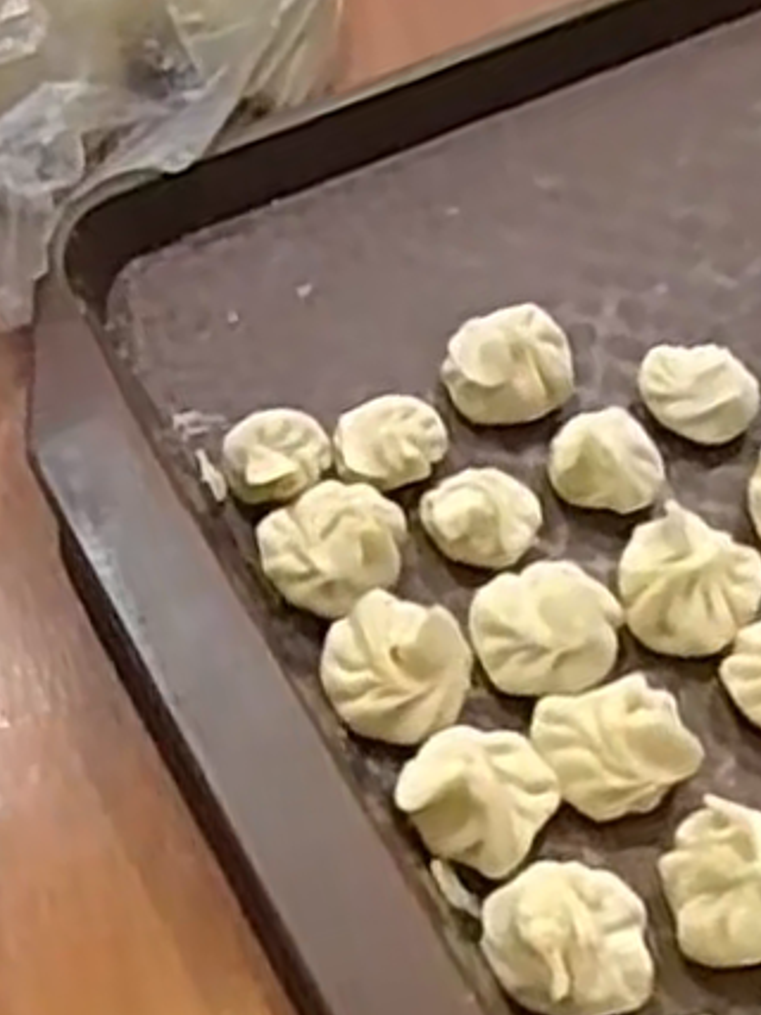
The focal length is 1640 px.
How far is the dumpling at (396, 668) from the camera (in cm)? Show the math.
Edges: (393, 594), (393, 745)
Actual span ~ 3.1 cm
Apparent span = 745 - 594 = 151 px
Distance = focal length * actual span / apparent span = 1640 * 3.1 / 151 = 33.7 cm
